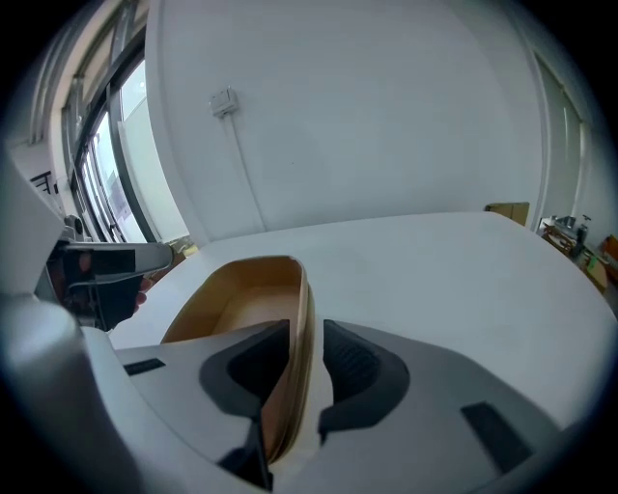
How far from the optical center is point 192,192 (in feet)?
1.624

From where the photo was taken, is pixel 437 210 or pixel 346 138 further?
pixel 437 210

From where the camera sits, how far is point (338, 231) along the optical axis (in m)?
0.402

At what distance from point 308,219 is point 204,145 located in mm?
493

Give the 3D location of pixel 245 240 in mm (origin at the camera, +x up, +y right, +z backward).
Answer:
(26, -224, -504)

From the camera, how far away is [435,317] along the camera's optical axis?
14.1 centimetres

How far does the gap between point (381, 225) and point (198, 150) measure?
27.29 inches

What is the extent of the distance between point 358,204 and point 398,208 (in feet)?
0.511

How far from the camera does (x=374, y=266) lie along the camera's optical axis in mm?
251

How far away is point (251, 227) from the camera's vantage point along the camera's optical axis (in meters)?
0.567

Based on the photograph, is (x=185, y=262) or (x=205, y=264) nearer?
(x=205, y=264)

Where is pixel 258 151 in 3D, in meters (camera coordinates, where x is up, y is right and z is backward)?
(0.325, -0.167, -0.428)

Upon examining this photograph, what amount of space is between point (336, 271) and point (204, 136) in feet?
2.102

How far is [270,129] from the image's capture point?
0.390 m

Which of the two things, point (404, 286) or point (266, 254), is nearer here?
point (404, 286)

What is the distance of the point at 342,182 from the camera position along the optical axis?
1.507 feet

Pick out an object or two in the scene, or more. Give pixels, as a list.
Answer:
- top container (241,300)

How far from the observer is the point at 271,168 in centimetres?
45.5
